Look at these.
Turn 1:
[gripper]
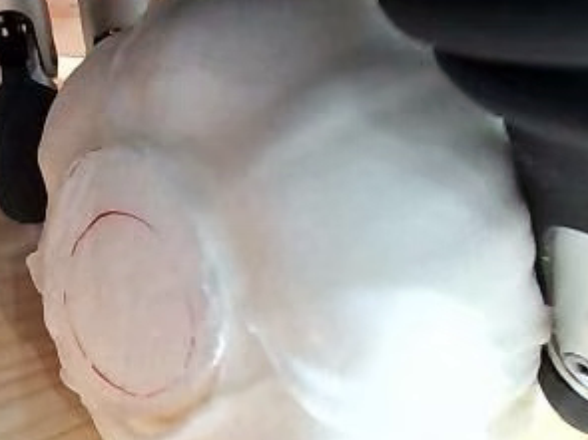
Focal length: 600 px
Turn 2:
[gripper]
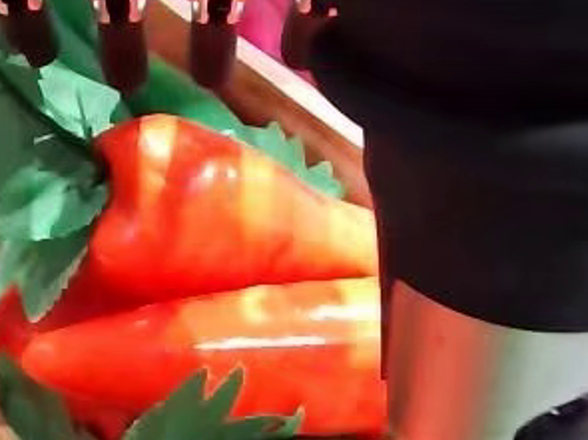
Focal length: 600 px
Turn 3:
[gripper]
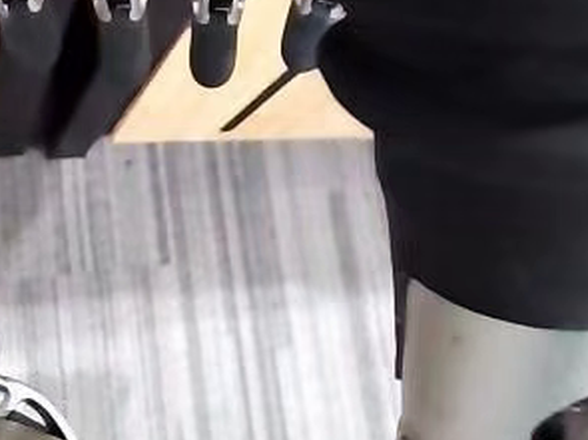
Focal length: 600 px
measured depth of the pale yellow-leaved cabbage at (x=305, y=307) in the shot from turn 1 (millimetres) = 83
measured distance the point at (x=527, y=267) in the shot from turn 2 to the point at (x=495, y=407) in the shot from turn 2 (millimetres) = 21
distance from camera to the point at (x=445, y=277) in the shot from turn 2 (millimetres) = 71
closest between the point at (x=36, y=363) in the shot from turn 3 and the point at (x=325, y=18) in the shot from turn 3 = point at (x=325, y=18) in the shot from turn 3
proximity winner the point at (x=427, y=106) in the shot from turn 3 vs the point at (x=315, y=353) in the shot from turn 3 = point at (x=427, y=106) in the shot from turn 3
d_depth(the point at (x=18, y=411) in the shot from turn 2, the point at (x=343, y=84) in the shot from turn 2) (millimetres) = 62
